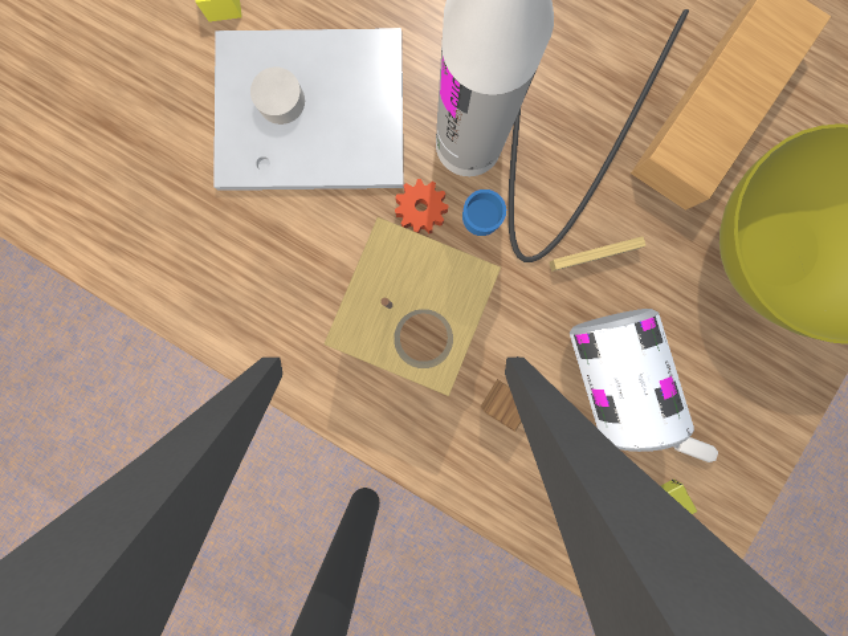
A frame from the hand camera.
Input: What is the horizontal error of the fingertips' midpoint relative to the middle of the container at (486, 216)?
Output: 0.147 meters
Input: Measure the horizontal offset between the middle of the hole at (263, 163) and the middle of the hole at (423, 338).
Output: 0.239 meters
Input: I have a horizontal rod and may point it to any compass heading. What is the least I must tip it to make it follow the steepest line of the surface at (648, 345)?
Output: 9°
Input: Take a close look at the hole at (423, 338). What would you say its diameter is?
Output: 0.049 meters
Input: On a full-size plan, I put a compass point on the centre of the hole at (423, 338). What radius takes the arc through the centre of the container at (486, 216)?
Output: 0.137 meters
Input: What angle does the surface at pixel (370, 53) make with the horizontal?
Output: 0°
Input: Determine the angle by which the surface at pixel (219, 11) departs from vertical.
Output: 0°
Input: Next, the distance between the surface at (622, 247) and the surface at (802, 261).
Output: 0.188 meters
